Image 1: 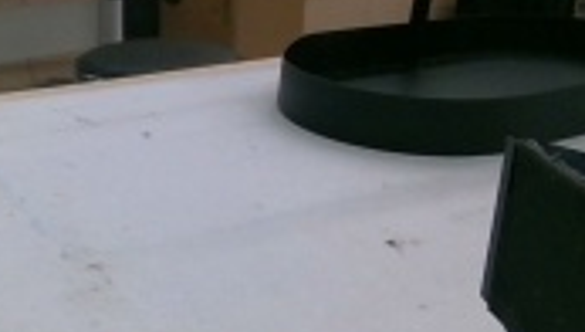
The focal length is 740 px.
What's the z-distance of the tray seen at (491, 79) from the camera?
0.565 m
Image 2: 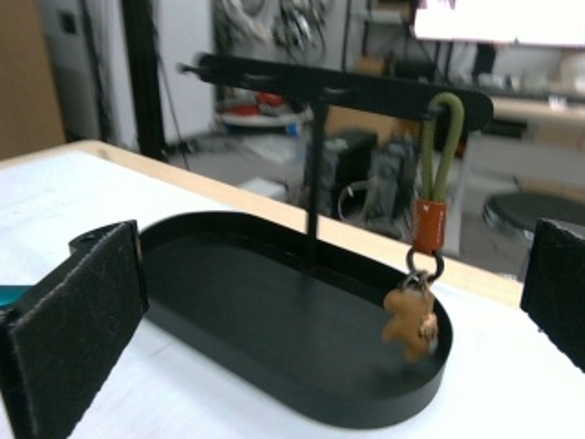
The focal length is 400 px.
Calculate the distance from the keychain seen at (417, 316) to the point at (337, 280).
0.113 m
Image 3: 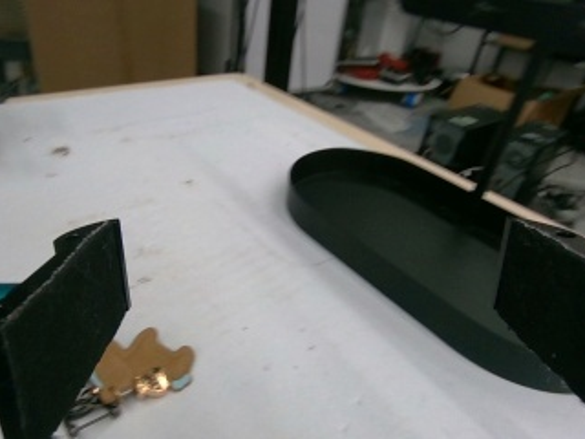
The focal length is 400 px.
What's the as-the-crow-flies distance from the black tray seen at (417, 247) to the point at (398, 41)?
3.113 m
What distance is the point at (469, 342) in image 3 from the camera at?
0.257 m
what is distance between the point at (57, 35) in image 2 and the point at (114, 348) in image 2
2.424 m
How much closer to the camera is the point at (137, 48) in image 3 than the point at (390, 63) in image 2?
1.390 m
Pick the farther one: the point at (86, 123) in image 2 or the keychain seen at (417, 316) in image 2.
The point at (86, 123) in image 2
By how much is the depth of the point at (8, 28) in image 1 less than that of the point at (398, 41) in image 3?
1.067 m
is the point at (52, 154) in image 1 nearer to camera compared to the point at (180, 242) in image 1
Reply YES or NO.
NO
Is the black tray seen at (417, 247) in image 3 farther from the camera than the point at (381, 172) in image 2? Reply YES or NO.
NO
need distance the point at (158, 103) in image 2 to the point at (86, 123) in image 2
0.962 m
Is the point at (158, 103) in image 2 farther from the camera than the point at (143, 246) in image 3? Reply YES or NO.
YES
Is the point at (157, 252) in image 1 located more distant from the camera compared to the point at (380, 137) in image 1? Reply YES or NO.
NO
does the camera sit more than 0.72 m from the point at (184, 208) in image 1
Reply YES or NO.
NO
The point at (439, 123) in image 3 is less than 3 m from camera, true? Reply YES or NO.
YES
